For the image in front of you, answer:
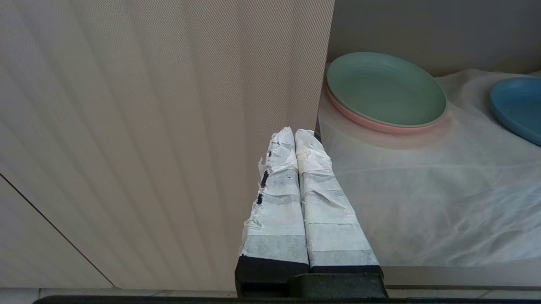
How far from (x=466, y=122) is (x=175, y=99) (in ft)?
1.538

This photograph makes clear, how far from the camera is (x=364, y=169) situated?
0.407 m

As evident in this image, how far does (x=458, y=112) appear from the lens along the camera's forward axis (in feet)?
1.570

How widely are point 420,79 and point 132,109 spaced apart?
0.509m

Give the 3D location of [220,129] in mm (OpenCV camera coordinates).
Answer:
(-53, -28, 288)

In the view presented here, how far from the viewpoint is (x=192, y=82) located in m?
0.248

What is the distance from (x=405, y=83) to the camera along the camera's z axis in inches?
21.15

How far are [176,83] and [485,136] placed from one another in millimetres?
475

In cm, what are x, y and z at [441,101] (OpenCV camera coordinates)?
(30.1, -9.5, 48.0)

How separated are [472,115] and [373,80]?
0.182m

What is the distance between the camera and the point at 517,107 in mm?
497

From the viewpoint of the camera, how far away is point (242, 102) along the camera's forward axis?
264 millimetres

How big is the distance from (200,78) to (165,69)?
3.1 centimetres

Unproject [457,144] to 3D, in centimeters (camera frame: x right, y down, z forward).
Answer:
(30.5, -1.9, 44.7)

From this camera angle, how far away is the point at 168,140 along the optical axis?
0.301m

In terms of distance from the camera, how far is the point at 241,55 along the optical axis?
0.765 ft

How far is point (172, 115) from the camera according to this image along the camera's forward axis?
0.275 meters

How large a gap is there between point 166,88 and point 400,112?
40.8cm
